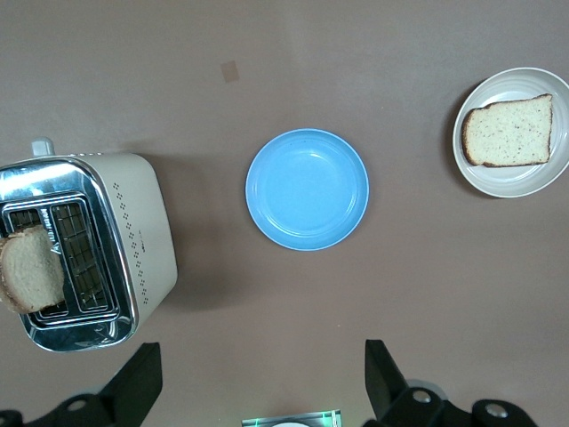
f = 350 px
Lining the jaws up with the toaster at (98,204) requires a translation of 21.5 centimetres left and 5.6 centimetres up.
The image puts the toaster at (98,204) at a depth of 40.7 centimetres.
Your fingertips get to the blue plate at (307,187) if you move the hand 4.2 centimetres right, 7.6 centimetres up and 41.7 centimetres forward.
